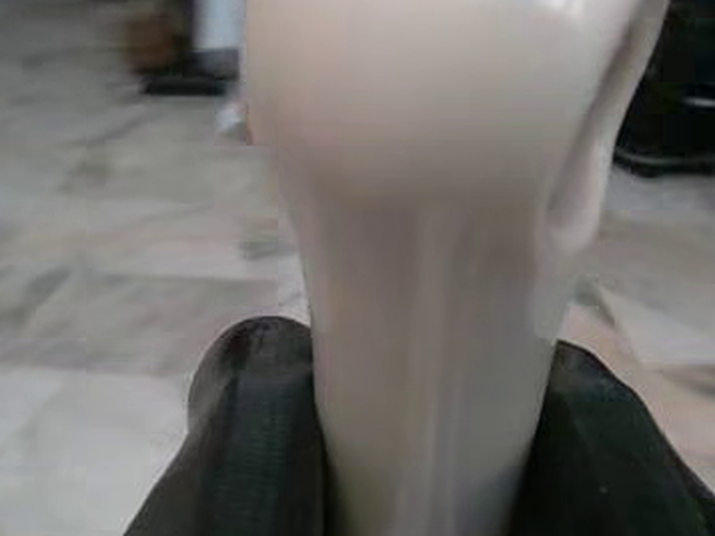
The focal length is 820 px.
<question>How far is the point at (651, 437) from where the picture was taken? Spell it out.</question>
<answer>three inches</answer>
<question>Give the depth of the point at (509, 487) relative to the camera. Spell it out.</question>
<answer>three inches</answer>
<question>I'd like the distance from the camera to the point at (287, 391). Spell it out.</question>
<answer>three inches</answer>
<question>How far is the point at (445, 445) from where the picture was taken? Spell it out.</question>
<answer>three inches</answer>
